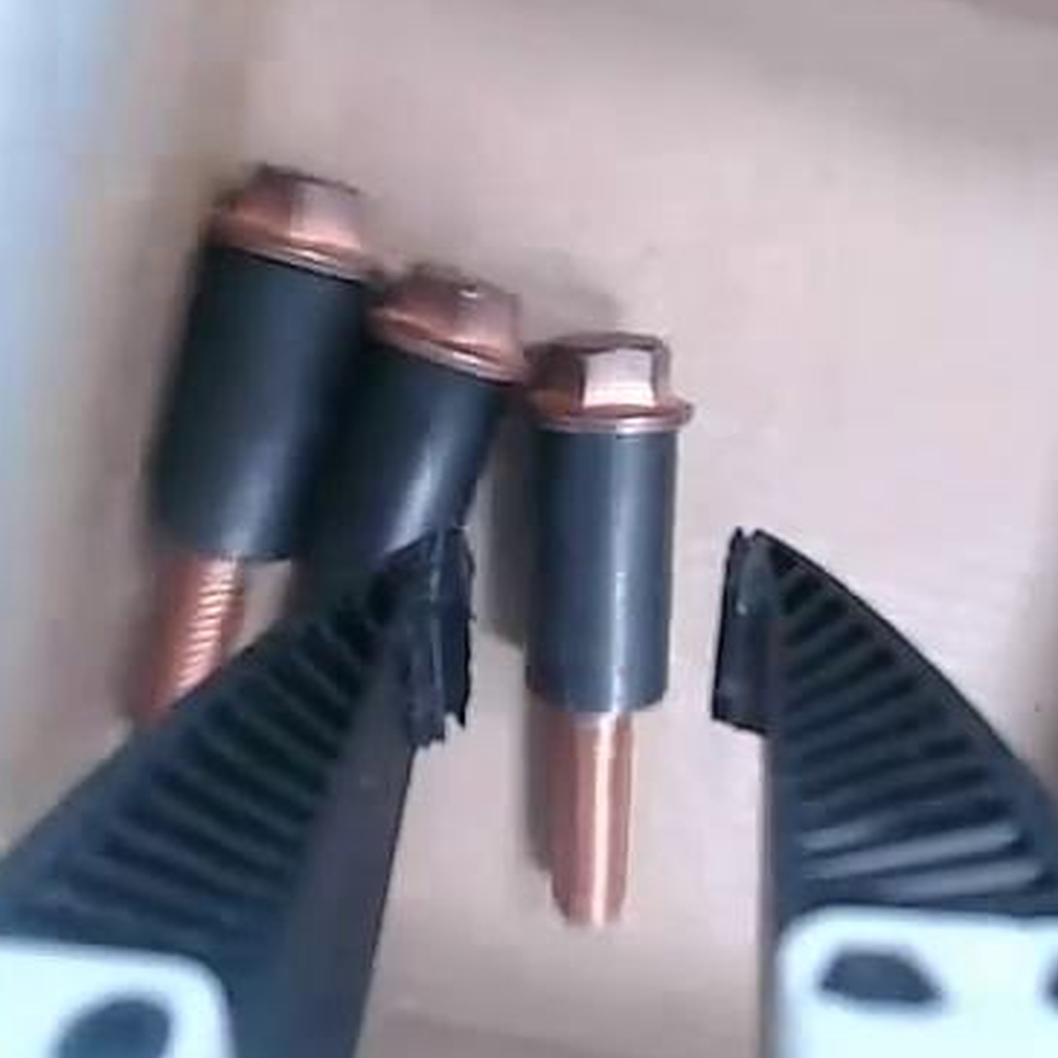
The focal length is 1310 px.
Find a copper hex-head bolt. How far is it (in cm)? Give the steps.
Position in the image: (603, 402)
Edge pixels: (530, 629), (667, 629)
Span in the image = 667 - 530 = 137 px
Physical span ~ 1.7 cm
Distance from the camera = focal length * physical span / span in the image = 1310 * 1.7 / 137 = 16.3 cm
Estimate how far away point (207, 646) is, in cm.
15.8
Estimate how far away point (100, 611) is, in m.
0.150
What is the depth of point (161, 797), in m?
0.096
